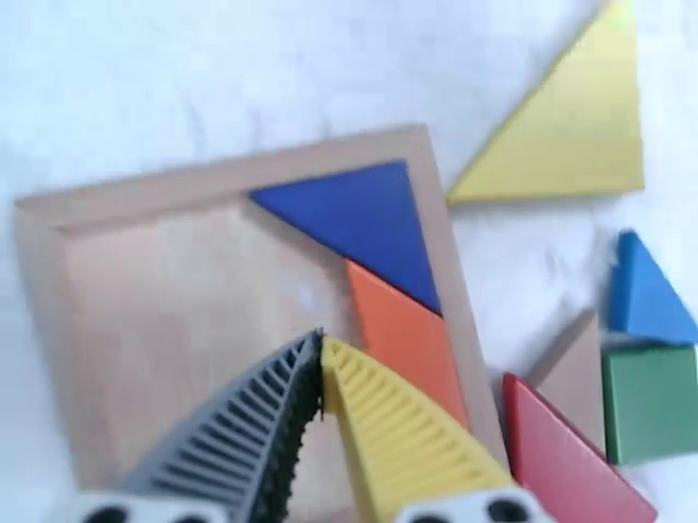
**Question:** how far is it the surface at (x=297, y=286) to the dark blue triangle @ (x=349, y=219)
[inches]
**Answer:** around 1.0 in

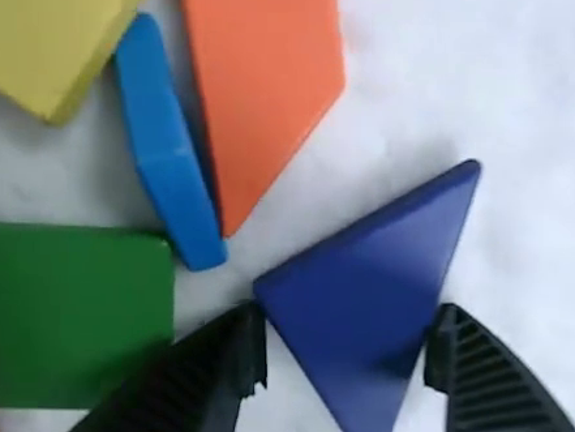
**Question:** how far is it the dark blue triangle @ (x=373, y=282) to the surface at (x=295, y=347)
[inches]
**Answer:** around 0.8 in

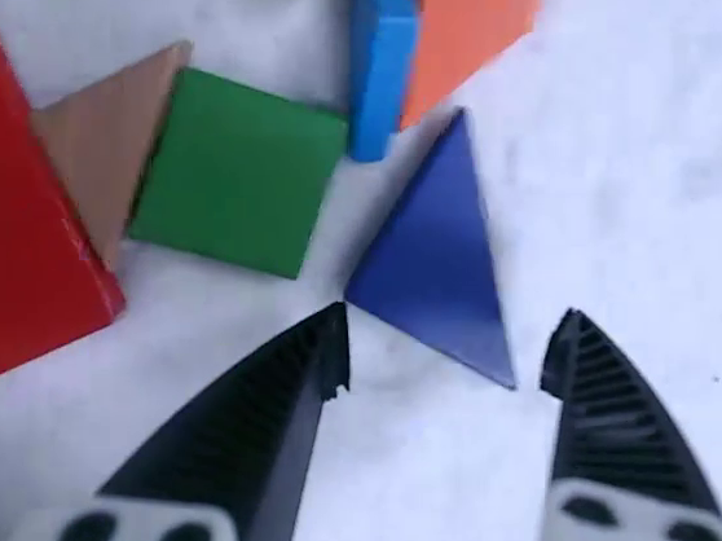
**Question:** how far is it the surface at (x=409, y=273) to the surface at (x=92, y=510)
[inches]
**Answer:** around 3.0 in

